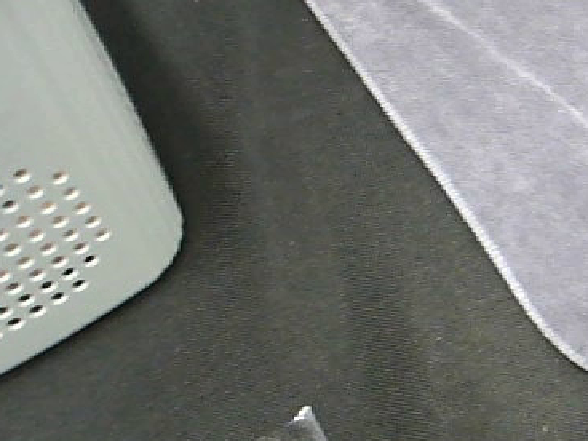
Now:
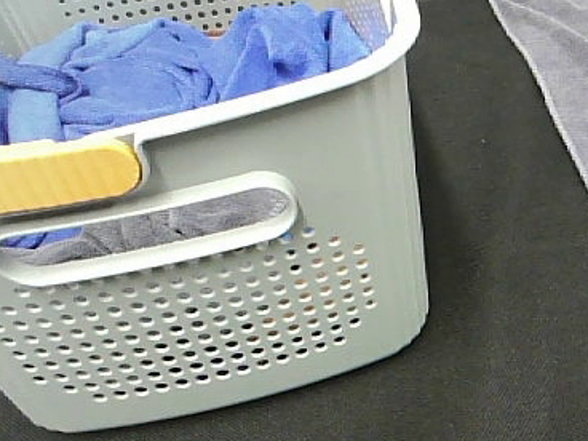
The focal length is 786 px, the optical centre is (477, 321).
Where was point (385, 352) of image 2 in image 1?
[144, 281]
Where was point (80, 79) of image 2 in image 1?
out of view
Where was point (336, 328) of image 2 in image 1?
[69, 273]
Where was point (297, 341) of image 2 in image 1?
[25, 299]
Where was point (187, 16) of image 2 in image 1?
out of view
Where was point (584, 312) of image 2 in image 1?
[359, 182]
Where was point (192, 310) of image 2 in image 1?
out of view
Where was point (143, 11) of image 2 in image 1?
out of view
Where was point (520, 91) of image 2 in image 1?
out of view
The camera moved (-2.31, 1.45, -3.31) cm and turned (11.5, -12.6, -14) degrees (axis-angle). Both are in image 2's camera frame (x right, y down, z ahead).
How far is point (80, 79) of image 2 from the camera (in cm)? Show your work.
Match in image 1: out of view, so can't triangulate
Depth by eye ≈ 51.7 cm
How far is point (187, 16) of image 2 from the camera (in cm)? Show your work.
Match in image 1: out of view, so can't triangulate
Depth by eye ≈ 61.6 cm
